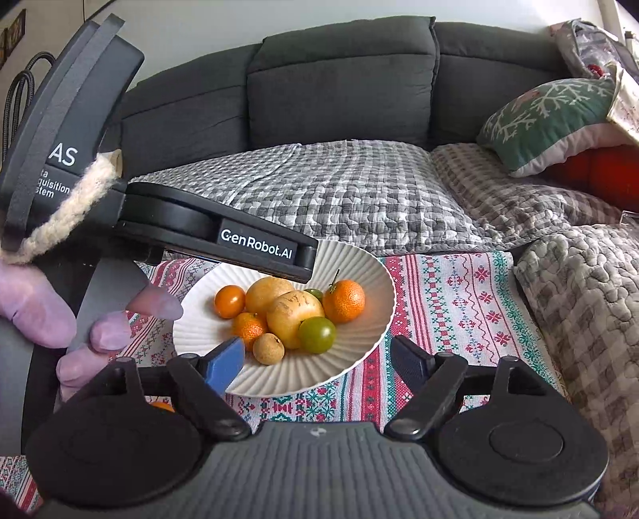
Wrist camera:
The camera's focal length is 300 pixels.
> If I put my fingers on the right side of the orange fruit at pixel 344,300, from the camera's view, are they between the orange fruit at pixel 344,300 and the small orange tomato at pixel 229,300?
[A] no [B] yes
A
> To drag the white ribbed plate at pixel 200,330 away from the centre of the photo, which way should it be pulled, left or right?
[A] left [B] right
A
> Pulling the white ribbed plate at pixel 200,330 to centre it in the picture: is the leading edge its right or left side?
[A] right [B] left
A
